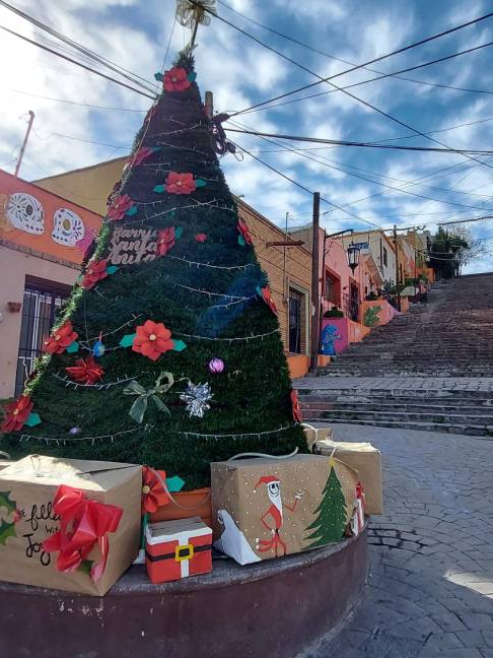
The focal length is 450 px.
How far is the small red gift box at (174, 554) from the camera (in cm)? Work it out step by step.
Opposite edges: (144, 549), (212, 549)
True span ~ 29.2 cm
Span in the image = 212 - 144 = 68 px
Depth = focal length * true span / span in the image = 450 * 29.2 / 68 = 193.2 cm
